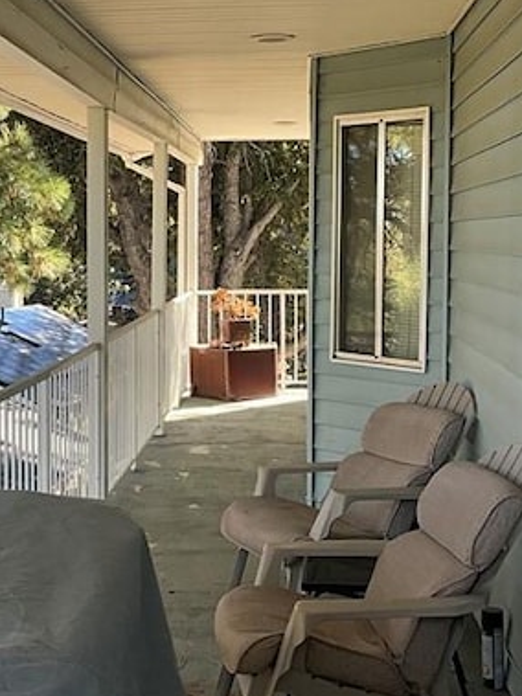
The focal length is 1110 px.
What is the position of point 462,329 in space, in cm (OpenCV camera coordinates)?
(97, -10, 556)

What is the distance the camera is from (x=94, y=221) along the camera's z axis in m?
6.97

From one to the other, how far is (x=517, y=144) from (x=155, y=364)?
18.4 ft

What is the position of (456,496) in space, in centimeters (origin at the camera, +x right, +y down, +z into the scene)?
(61, 46, 364)

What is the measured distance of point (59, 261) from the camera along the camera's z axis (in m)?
11.5

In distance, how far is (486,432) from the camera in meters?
4.84

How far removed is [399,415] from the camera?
200 inches

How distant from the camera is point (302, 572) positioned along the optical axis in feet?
14.3

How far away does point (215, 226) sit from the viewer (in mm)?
20061

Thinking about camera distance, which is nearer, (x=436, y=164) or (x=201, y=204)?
(x=436, y=164)

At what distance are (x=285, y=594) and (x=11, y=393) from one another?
1637 mm

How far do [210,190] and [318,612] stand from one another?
52.8 ft

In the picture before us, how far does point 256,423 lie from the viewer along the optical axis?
9889mm

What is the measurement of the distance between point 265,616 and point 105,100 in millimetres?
3963

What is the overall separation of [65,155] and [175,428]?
30.7ft

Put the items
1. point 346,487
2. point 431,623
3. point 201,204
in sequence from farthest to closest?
point 201,204
point 346,487
point 431,623

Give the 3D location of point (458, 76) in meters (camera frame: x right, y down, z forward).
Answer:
(0.99, -1.38, 5.67)

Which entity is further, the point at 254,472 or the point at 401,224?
the point at 254,472

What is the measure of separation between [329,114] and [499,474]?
11.6 ft

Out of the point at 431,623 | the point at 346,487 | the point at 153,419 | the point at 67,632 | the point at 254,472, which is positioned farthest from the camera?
the point at 153,419

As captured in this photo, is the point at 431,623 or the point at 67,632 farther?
the point at 431,623

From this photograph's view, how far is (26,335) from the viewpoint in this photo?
11473 mm

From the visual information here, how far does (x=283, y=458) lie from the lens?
8284 mm
